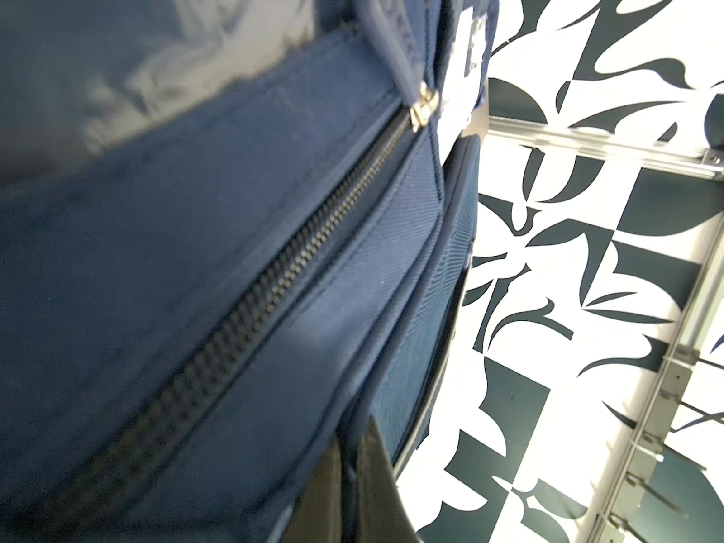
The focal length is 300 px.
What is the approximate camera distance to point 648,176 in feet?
2.088

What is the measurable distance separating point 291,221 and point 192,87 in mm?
28

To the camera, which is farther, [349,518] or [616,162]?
[616,162]

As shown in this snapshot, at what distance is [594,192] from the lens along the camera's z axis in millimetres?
666

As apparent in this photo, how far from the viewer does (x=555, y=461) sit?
653mm

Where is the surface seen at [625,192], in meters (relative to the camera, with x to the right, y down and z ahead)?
(0.529, -0.150, 0.648)

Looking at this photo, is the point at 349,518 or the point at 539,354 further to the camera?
the point at 539,354

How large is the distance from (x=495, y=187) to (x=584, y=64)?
0.265 metres

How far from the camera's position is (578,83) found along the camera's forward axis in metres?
0.546

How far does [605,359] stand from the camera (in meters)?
0.637

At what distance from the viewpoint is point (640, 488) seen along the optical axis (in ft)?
1.912

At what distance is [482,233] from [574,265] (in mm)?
189

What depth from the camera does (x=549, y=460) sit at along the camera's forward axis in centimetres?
65.7

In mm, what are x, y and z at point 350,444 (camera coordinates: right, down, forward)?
(-3, 42, 80)

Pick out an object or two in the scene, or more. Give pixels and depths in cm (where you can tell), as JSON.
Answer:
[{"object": "zip", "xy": [161, 404]}, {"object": "bag", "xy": [181, 211], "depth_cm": 4.9}]

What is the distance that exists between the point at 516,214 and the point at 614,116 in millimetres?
226

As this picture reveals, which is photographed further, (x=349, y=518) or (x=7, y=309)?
(x=349, y=518)

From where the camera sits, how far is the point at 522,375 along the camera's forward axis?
68.5 cm
